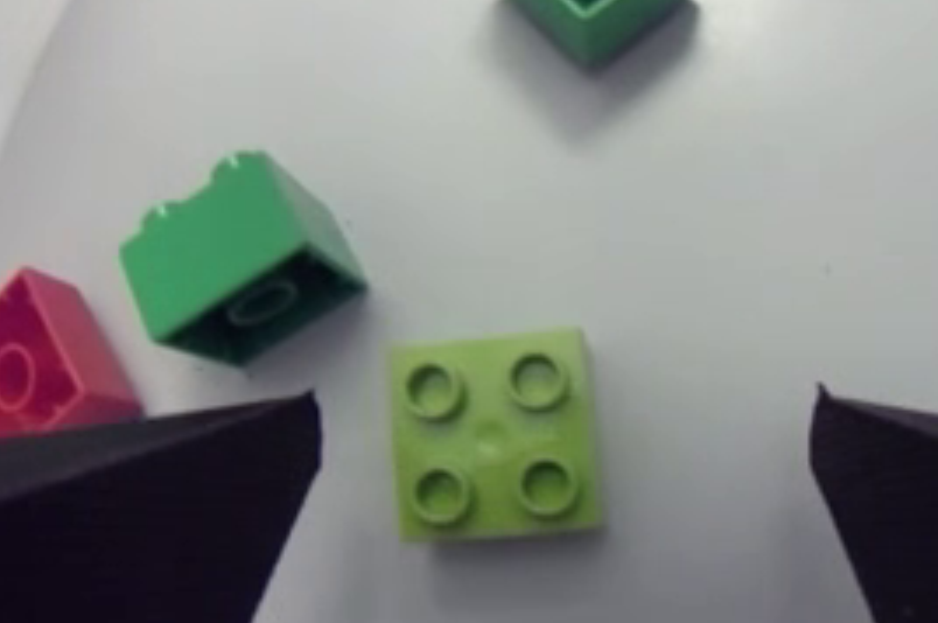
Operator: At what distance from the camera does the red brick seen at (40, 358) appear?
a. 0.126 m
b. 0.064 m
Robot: a. 0.126 m
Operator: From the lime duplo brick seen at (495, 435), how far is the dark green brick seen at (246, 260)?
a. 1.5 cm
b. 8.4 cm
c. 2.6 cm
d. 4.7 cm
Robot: d. 4.7 cm
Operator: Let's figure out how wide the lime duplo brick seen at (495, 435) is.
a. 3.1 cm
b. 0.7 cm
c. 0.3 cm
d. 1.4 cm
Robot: a. 3.1 cm
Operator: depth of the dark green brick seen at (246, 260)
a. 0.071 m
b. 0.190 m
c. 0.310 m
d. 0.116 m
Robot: d. 0.116 m
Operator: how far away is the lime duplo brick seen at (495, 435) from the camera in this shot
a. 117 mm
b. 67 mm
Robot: a. 117 mm
